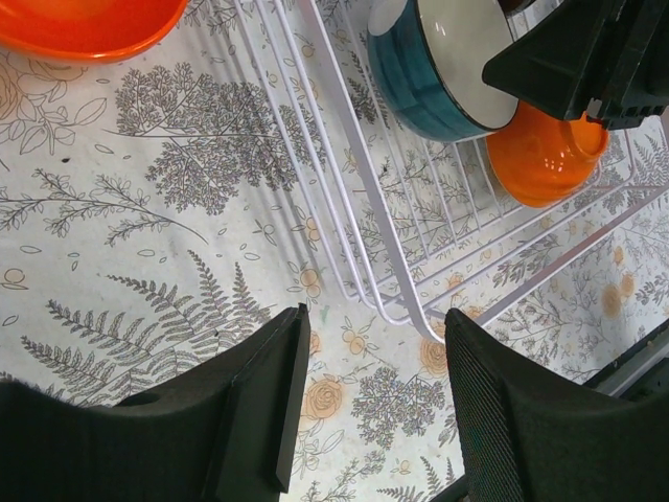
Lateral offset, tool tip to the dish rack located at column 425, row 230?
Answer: 4 centimetres to the right
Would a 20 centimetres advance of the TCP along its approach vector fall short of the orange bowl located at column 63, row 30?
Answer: No
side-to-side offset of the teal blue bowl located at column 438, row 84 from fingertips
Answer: 3 centimetres to the right
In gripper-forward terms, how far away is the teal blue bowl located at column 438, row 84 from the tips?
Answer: Roughly 15 centimetres
